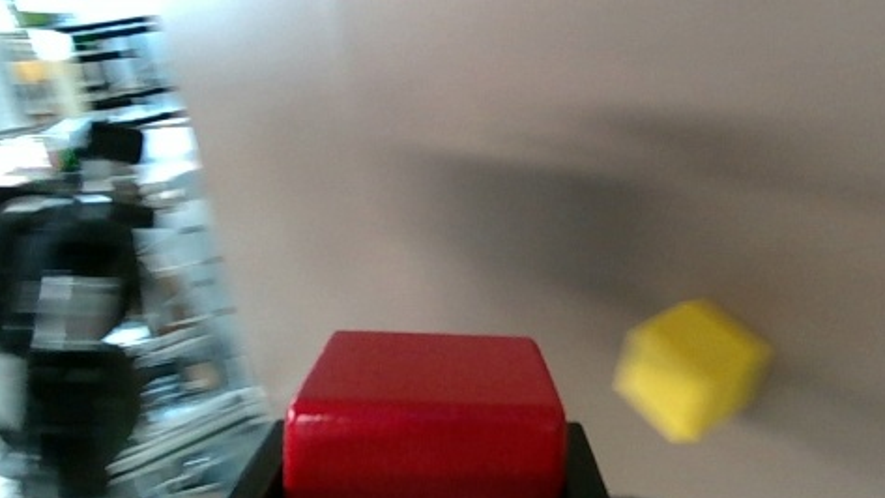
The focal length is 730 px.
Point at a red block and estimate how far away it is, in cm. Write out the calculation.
Location: (425, 439)
Endpoints: (284, 487), (559, 490)
Size in pixels = sqrt((559 - 284)**2 + (490 - 487)**2) = 275 px
Real size ~ 4.9 cm
Distance = focal length * real size / size in pixels = 730 * 4.9 / 275 = 13.0 cm
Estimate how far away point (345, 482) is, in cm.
12.8
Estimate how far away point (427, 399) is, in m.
0.132
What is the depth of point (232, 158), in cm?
109.2
